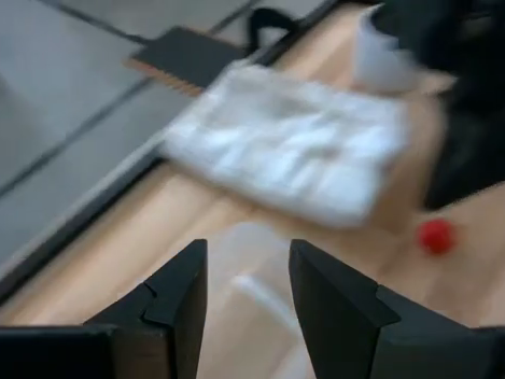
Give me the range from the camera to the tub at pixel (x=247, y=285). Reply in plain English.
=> It's 34cm away.
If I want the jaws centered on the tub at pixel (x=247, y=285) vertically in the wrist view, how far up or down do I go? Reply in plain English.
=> Nudge it 14cm down.
